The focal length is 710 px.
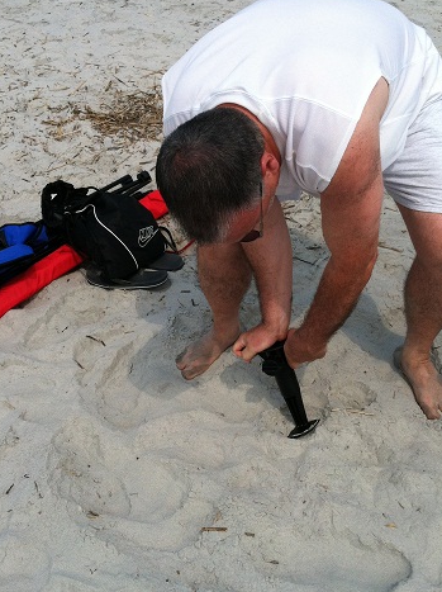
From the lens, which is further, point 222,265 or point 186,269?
point 186,269

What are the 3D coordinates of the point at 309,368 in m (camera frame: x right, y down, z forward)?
(0.34, 0.27, 2.71)

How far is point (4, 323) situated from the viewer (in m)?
2.91

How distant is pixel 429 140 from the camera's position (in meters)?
2.18

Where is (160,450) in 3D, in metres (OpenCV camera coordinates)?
(-0.21, 0.53, 2.43)

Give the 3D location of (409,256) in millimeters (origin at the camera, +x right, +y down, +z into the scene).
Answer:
(842, -176, 3151)

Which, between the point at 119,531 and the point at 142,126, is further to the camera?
the point at 142,126

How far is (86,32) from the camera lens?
5223 mm

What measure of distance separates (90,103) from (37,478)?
2.71m

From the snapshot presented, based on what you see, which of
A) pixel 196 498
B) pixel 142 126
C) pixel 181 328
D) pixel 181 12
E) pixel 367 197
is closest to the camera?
pixel 367 197

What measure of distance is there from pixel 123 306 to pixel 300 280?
30.4 inches

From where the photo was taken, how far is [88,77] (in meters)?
4.61

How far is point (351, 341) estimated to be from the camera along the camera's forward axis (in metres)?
2.79

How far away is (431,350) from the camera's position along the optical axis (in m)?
2.70

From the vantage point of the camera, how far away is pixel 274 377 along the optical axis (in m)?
2.59

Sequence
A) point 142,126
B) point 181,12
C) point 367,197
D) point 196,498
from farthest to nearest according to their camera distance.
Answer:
point 181,12
point 142,126
point 196,498
point 367,197

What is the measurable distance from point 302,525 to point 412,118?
49.9 inches

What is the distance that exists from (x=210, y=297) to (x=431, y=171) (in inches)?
35.1

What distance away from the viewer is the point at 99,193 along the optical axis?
125 inches

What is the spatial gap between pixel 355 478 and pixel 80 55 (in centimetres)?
372

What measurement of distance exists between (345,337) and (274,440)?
0.58m

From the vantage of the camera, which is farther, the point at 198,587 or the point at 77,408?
the point at 77,408

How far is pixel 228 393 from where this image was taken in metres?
2.65
